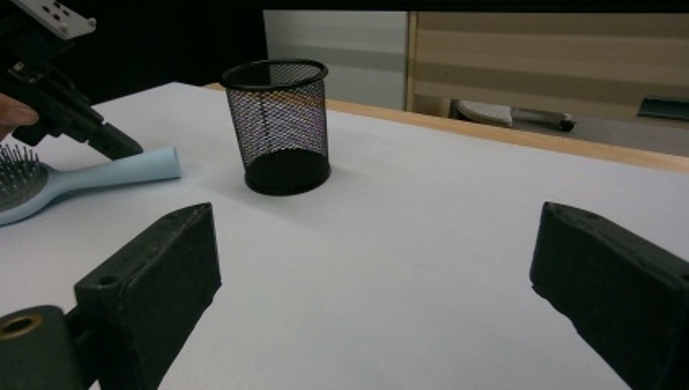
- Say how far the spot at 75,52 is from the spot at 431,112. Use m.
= 1.445
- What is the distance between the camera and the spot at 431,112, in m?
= 1.716
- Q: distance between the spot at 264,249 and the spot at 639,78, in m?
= 1.343
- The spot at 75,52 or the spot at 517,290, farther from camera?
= spot at 75,52
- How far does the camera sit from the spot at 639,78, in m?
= 1.085
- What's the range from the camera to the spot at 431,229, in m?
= 0.266
